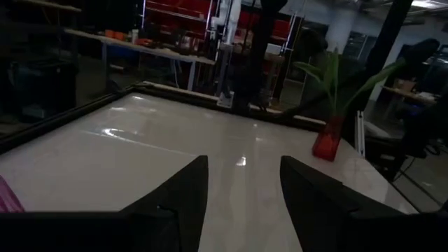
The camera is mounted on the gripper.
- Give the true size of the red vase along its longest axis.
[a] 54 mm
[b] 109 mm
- b
